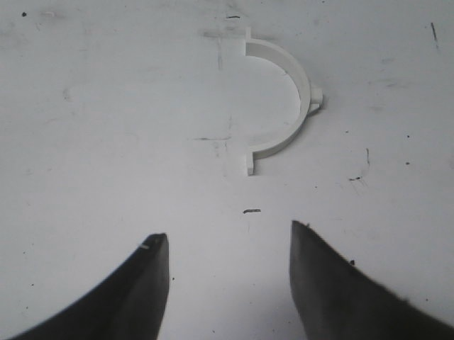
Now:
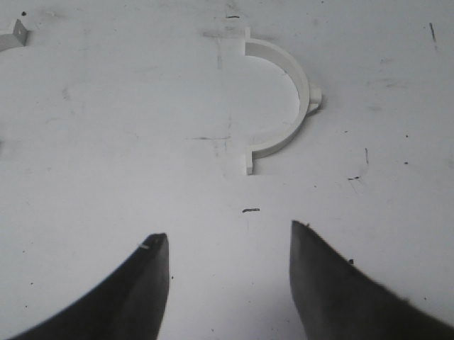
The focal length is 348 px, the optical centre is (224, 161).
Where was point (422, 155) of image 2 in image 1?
[423, 155]
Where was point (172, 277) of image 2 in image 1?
[172, 278]
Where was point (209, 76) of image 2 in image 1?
[210, 76]
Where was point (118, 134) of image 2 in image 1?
[118, 134]
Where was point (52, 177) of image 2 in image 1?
[52, 178]
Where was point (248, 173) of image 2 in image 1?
[249, 174]
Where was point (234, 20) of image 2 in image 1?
[234, 20]
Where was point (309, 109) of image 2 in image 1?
[310, 109]
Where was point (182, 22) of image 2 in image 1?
[183, 22]
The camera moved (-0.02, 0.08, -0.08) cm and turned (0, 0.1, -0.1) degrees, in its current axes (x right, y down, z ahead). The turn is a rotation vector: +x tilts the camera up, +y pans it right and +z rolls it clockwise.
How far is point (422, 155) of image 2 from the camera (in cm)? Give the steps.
In image 1: (423, 155)
Lens distortion: small
Without the rotation = (423, 155) rotated by (0, -0.1, 0.1) degrees = (422, 155)
Shift in x = 422 - 422 = 0 px, too small to triangulate
Estimated depth: about 32.3 cm
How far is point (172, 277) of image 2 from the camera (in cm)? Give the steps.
In image 1: (172, 278)
Lens distortion: small
Without the rotation = (172, 278) rotated by (0, -0.1, 0.1) degrees = (171, 278)
Shift in x = 171 - 172 = -1 px, too small to triangulate
Estimated depth: about 29.3 cm
